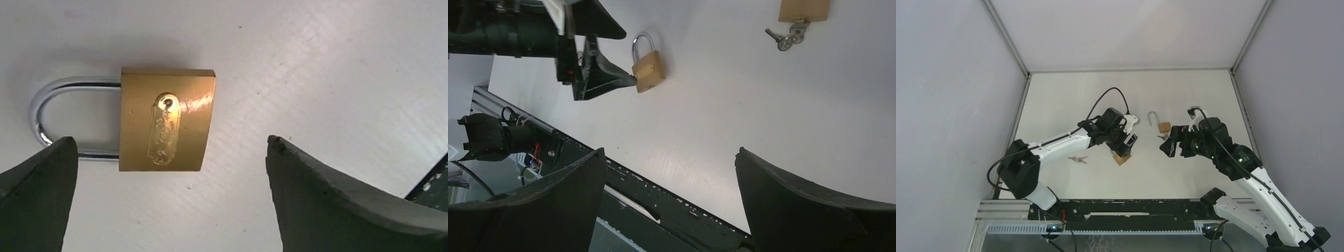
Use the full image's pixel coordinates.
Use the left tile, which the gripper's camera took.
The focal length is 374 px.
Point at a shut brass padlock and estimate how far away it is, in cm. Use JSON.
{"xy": [167, 119], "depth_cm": 21.0}
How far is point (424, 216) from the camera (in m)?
0.070
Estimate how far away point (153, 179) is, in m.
0.238
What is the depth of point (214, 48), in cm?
22.1
